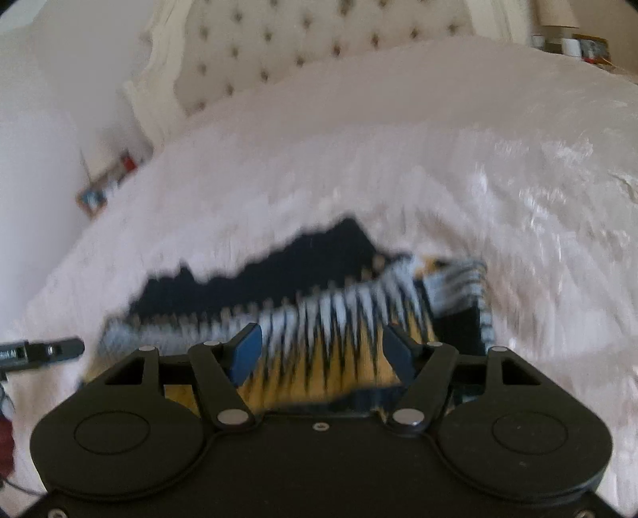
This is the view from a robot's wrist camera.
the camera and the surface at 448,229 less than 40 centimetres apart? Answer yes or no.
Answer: yes
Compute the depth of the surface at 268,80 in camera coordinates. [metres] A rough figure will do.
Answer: 0.97 metres
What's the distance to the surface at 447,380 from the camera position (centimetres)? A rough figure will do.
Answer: 7 centimetres
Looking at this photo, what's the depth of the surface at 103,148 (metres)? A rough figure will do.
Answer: 1.17 metres
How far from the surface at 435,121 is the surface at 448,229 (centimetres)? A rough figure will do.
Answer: 27 centimetres
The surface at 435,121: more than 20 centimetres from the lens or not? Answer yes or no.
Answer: yes
